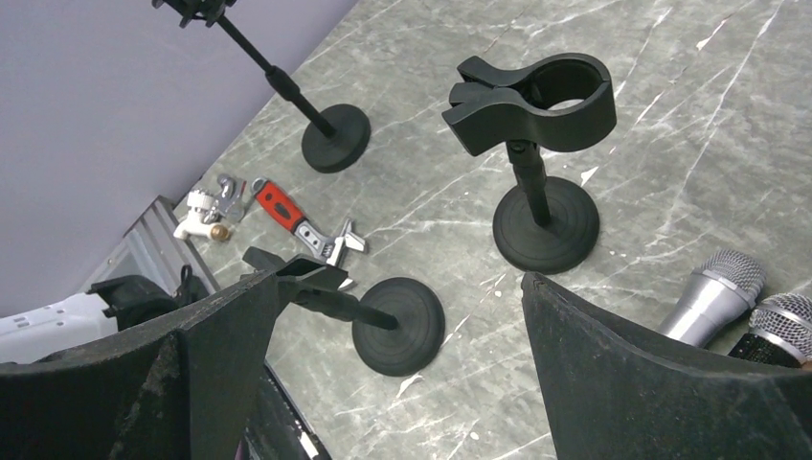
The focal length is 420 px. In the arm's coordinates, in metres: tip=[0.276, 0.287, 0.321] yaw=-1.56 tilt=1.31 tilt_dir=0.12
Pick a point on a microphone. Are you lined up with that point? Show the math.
Microphone: pixel (726, 283)
Where the gripper would land if lowered straight down: (527, 365)
Error right in the picture ≈ 0.171 m
Error up in the picture ≈ 0.052 m
Picture right, in the arm's axes = (cos(yaw), sin(yaw)) = (cos(-1.56), sin(-1.56)) = (0.011, -1.000)
Picture up, in the arm's axes = (-sin(yaw), cos(yaw)) = (1.000, 0.011)
Move = error right * picture right + error up * picture up = 0.171 * (0.011, -1.000) + 0.052 * (1.000, 0.011) = (0.054, -0.170) m
Target = tip + move = (0.276, 0.287) + (0.054, -0.170) = (0.330, 0.117) m
Length of the move = sqrt(0.054^2 + (-0.170)^2) = 0.178 m
Lined up (within 0.02 m)? 0.178 >= 0.02, so no
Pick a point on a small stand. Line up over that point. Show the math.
Small stand: pixel (503, 101)
Where the gripper would land if lowered straight down: (527, 365)
Error right in the picture ≈ 0.034 m, after correcting for the viewing angle (in raw pixels, the point is left of the landing spot)
Error up in the picture ≈ 0.125 m
Picture right, in the arm's axes = (cos(yaw), sin(yaw)) = (cos(-1.56), sin(-1.56)) = (0.011, -1.000)
Picture up, in the arm's axes = (-sin(yaw), cos(yaw)) = (1.000, 0.011)
Move = error right * picture right + error up * picture up = 0.034 * (0.011, -1.000) + 0.125 * (1.000, 0.011) = (0.125, -0.033) m
Target = tip + move = (0.276, 0.287) + (0.125, -0.033) = (0.401, 0.254) m
Length of the move = sqrt(0.125^2 + (-0.033)^2) = 0.129 m
Already lined up (within 0.02 m)? 0.129 >= 0.02, so no
